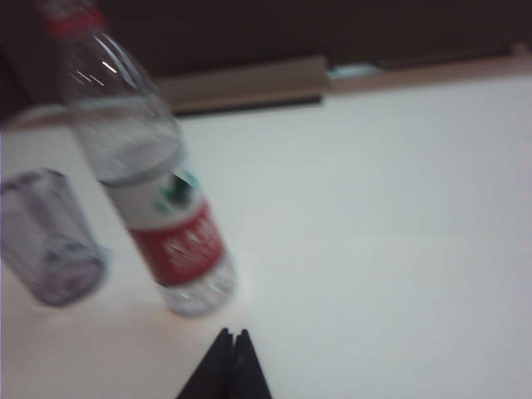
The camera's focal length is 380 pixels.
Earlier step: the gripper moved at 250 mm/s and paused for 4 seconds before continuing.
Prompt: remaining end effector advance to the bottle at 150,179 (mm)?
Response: 149 mm

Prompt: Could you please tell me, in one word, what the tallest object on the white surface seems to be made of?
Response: Plastic

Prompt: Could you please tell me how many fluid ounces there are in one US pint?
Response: 16 fluid ounces

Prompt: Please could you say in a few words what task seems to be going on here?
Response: Possibly reaching for a bottle or cup

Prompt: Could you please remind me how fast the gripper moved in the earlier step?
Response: 250 mm/s

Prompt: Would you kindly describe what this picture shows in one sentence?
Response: A blurry, tilted view shows a clear bottle with a red and white label standing beside a clear cup on a white surface, with a dark gripper tip at the bottom edge.

